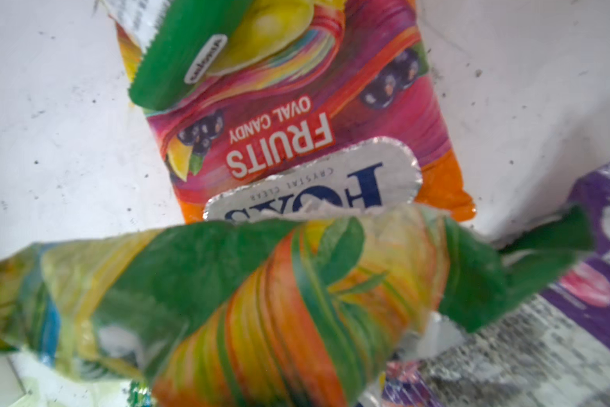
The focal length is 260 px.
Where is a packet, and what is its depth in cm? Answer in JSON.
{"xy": [308, 115], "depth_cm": 10.2}
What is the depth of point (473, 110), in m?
0.117
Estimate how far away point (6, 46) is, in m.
0.153
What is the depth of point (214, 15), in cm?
8.2
